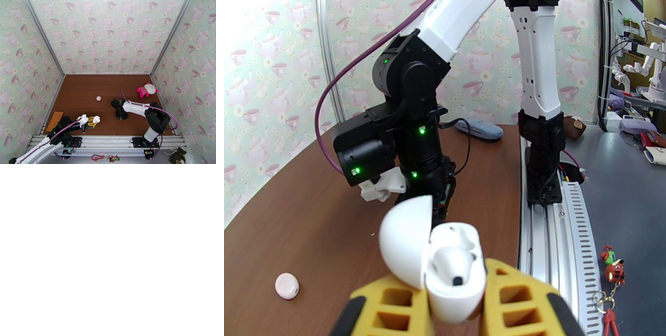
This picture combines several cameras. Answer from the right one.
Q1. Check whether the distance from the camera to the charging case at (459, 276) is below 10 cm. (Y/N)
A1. Y.

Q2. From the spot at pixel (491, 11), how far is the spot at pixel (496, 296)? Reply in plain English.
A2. Taking depth into account, the spot at pixel (491, 11) and the spot at pixel (496, 296) are 74 cm apart.

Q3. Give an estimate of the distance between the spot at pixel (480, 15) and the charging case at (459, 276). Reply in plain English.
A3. The distance from the spot at pixel (480, 15) to the charging case at (459, 276) is 28 cm.

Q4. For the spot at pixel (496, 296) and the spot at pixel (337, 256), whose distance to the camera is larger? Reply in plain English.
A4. Between the spot at pixel (496, 296) and the spot at pixel (337, 256), the one lying at greater depth is the spot at pixel (337, 256).

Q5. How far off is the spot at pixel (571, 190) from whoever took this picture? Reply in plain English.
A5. The depth of the spot at pixel (571, 190) is 42 cm.

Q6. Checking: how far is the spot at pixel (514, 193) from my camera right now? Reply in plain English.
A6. Relative to the camera, the spot at pixel (514, 193) sits at a depth of 43 cm.

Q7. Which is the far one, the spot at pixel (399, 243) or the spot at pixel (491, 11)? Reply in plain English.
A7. Seen from the camera, of the spot at pixel (399, 243) and the spot at pixel (491, 11) the further one is the spot at pixel (491, 11).

